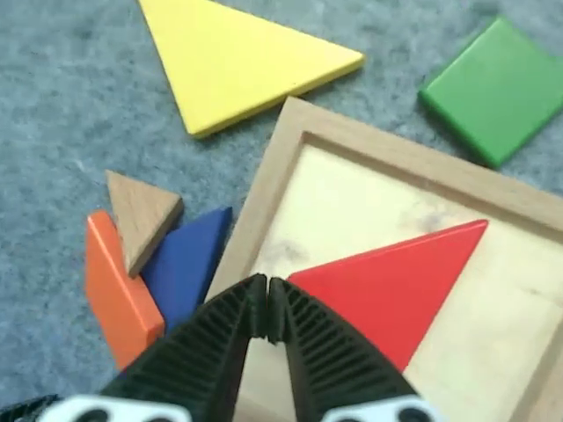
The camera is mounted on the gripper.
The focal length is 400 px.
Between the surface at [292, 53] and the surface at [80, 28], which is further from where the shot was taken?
Probably the surface at [80, 28].

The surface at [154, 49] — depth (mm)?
Estimated at 156 mm.

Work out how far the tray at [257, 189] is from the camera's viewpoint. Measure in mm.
It's 138 mm away.

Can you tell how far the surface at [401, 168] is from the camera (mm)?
It's about 129 mm away.

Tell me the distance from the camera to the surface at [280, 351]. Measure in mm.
144 mm from the camera.

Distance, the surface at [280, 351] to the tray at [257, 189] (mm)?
Somewhere around 59 mm.

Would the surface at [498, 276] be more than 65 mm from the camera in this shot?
yep

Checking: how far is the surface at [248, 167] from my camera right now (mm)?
Around 148 mm.

